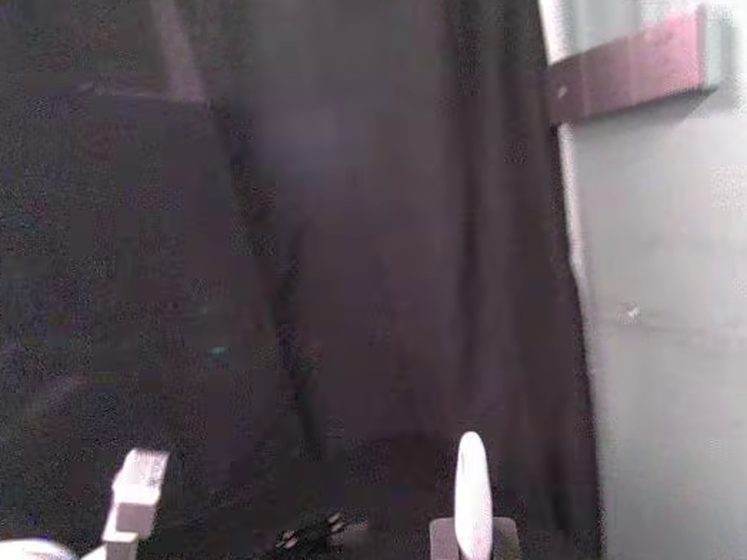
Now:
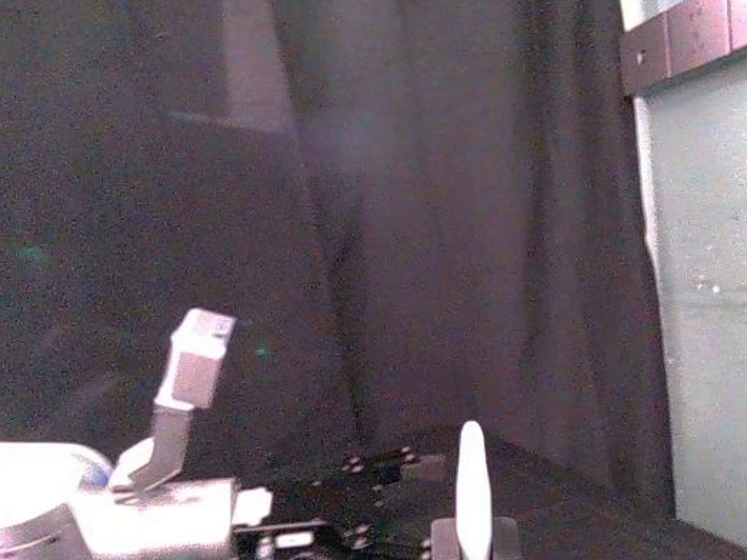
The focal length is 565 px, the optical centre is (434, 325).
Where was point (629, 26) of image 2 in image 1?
[552, 59]
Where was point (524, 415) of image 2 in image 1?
[465, 423]
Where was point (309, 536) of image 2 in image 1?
out of view
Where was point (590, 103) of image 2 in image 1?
[517, 134]
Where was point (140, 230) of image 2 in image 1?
[84, 283]
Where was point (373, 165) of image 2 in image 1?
[309, 203]
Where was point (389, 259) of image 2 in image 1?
[329, 291]
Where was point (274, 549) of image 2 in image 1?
out of view
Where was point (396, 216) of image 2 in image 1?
[334, 250]
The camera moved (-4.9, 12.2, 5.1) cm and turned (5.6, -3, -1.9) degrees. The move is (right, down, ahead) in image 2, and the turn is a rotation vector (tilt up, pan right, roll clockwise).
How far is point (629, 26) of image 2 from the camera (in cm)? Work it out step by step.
Same point in image 1: (552, 59)
Lens distortion: small
With the camera's turn undone = (552, 59) rotated by (-5.6, 3, 1.9) degrees = (586, 125)
Parallax in y = 125 - 26 = 99 px
Pixels from centre = 125 - 325 = -200 px
Depth = (focal length * move down - pixels from centre * move ahead) / parallax = (565 * 12.2 - (-200) * 5.1) / 99 = (6893 - (-1020)) / 99 = 7913 / 99 = 79.9 cm
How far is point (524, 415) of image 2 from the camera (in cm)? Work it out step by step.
Same point in image 1: (465, 423)
Lens distortion: small
With the camera's turn undone = (465, 423) rotated by (-5.6, 3, 1.9) degrees = (492, 483)
Parallax in y = 483 - 415 = 68 px
Pixels from centre = 483 - 325 = 158 px
Depth = (focal length * move down - pixels from centre * move ahead) / parallax = (565 * 12.2 - 158 * 5.1) / 68 = (6893 - 805.8) / 68 = 6087.2 / 68 = 89.5 cm
